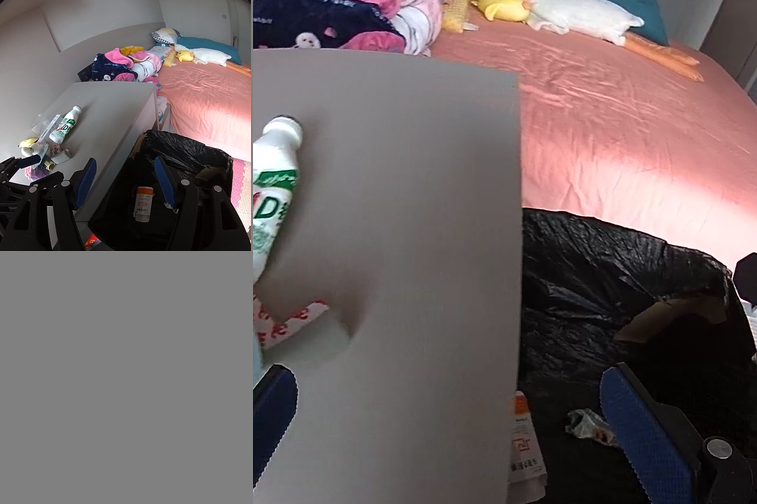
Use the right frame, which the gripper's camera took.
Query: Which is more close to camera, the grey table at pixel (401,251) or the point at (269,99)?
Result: That's the grey table at pixel (401,251).
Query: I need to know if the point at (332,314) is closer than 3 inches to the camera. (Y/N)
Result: N
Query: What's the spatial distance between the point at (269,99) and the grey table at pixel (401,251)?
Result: Best guess: 9.4 inches.
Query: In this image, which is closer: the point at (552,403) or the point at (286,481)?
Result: The point at (286,481) sits closer.
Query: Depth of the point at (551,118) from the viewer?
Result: It's roughly 35.6 inches from the lens.
